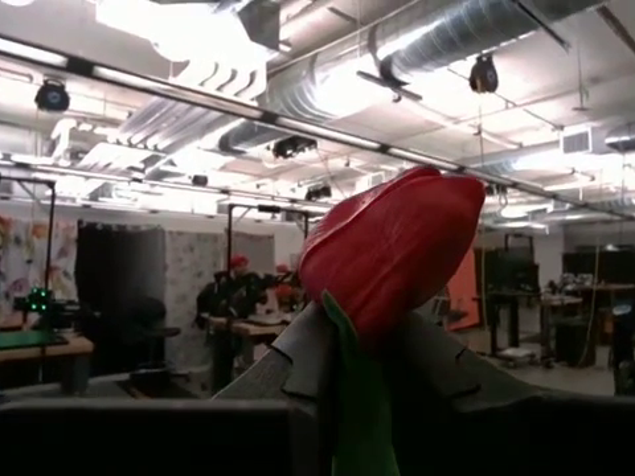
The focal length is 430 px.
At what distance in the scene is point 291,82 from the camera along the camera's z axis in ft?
11.942

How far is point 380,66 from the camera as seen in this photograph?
10.497 ft

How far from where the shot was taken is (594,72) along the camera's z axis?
12.757 feet

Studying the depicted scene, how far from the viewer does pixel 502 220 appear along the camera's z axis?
5939mm

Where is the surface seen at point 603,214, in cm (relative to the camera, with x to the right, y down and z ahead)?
(367.3, -29.6, 542.3)

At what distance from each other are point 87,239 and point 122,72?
2909 mm

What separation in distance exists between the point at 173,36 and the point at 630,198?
5493mm

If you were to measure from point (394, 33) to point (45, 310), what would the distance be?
298.7cm

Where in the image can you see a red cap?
[240, 262]

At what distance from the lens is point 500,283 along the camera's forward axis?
5.782 meters

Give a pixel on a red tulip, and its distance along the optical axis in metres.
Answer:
[394,251], 0.087 metres

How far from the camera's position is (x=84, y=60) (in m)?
2.410

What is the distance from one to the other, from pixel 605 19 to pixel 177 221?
489.7 centimetres

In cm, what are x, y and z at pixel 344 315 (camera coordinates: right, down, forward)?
(0.5, 1.6, 8.6)

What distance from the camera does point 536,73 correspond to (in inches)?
156.15

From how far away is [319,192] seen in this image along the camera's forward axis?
5.905 meters

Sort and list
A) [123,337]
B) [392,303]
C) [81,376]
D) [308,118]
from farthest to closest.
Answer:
[123,337], [308,118], [81,376], [392,303]

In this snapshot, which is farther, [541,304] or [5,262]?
[541,304]

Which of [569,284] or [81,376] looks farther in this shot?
[569,284]
